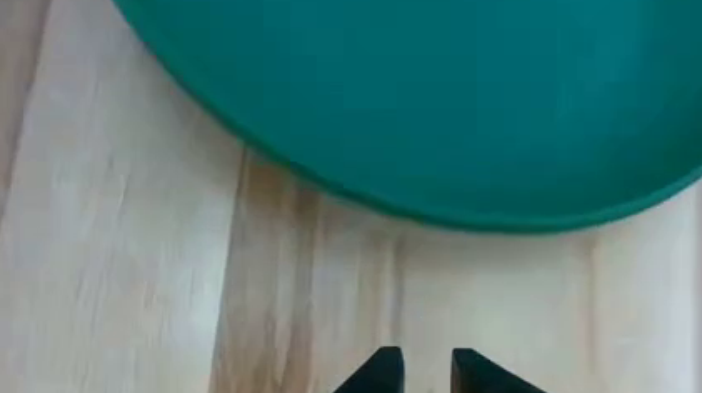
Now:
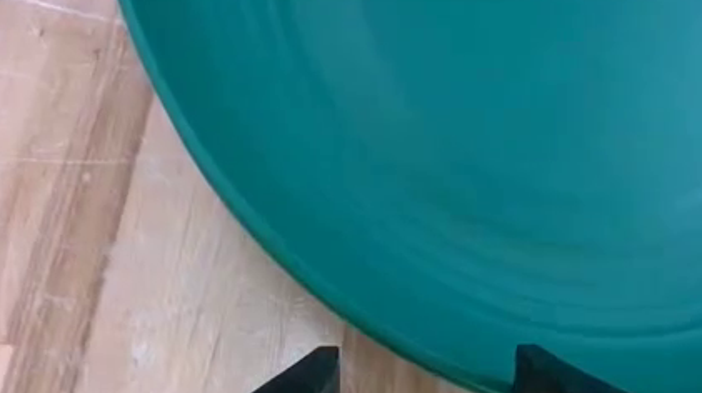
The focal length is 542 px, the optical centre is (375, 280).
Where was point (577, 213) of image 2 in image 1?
[431, 84]
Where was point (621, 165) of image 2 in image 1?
[468, 47]
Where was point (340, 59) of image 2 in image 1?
out of view
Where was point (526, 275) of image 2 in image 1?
[388, 130]
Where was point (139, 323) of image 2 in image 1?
[57, 165]
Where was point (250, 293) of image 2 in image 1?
[157, 142]
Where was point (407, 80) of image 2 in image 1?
out of view
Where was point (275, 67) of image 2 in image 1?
out of view
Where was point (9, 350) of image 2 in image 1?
out of view
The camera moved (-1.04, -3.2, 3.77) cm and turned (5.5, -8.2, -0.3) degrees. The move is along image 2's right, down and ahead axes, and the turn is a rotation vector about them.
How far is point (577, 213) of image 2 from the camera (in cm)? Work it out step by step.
Match in image 1: (431, 84)
Lens distortion: small
Without the rotation = (431, 84) rotated by (-5.5, 8.2, 0.3) degrees = (509, 137)
Shift in y = 137 - 213 = -76 px
Pixels from centre = 137 - 280 = -143 px
Depth = (focal length * move down - pixels from centre * move ahead) / shift = (542 * (-3.2) - (-143) * 3.77) / (-76) = (-1734.4 - (-539.11)) / (-76) = -1195.29 / (-76) = 15.7 cm
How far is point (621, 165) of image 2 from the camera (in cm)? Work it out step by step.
Match in image 1: (468, 47)
Lens distortion: small
Without the rotation = (468, 47) rotated by (-5.5, 8.2, 0.3) degrees = (547, 100)
Shift in x = 547 - 621 = -74 px
Pixels from centre = 547 - 375 = 172 px
Depth = (focal length * move right - pixels from centre * move ahead) / shift = (542 * (-1.04) - 172 * 3.77) / (-74) = (-563.68 - 648.44) / (-74) = -1212.12 / (-74) = 16.4 cm
